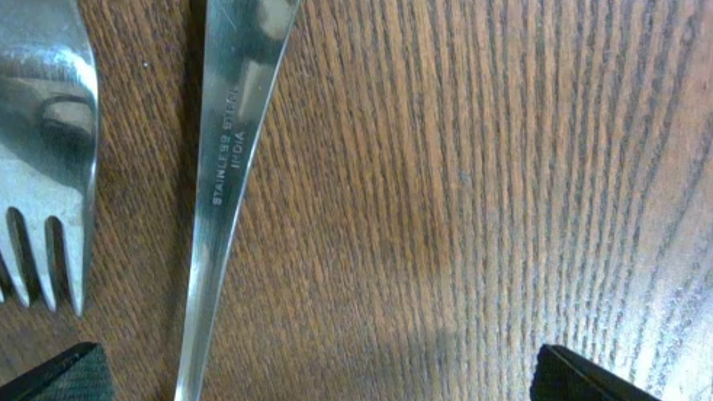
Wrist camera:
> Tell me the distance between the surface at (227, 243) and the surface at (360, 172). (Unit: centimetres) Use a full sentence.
The distance of the surface at (227, 243) from the surface at (360, 172) is about 3.2 centimetres.
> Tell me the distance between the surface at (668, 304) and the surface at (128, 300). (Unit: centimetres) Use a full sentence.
The distance of the surface at (668, 304) from the surface at (128, 300) is about 12.9 centimetres.
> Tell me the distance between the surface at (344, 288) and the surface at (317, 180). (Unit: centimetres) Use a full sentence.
The distance of the surface at (344, 288) from the surface at (317, 180) is about 2.7 centimetres.
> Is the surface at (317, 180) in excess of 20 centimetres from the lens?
no
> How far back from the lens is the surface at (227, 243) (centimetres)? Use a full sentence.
The camera sees the surface at (227, 243) at a depth of 9.7 centimetres.
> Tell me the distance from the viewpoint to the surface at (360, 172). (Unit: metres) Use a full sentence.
The z-distance from the camera to the surface at (360, 172) is 0.097 metres.
